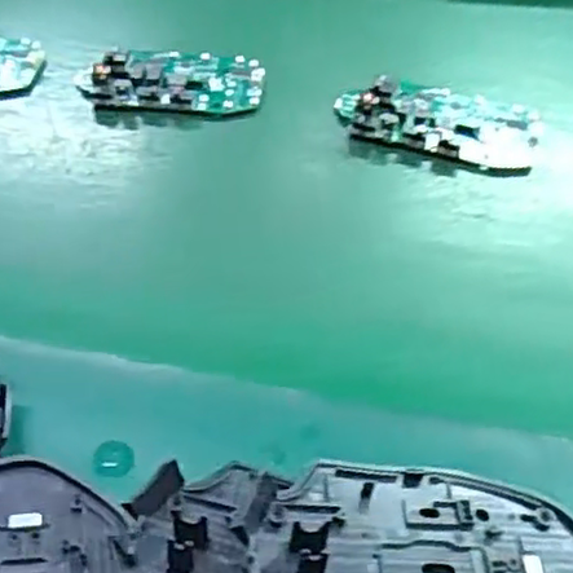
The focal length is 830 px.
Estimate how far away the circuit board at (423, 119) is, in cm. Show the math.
Endpoints: (334, 101), (535, 148)
Real span ≈ 10.1 cm
Span in pixels = sqrt((535 - 334)^2 + (148 - 101)^2) = 206 px
Distance from the camera = focal length * real span / span in pixels = 830 * 10.1 / 206 = 40.7 cm
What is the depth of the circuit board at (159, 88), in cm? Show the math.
Endpoints: (76, 77), (264, 90)
Real span ≈ 9.9 cm
Span in pixels = sqrt((264 - 76)^2 + (90 - 77)^2) = 188 px
Distance from the camera = focal length * real span / span in pixels = 830 * 9.9 / 188 = 43.7 cm
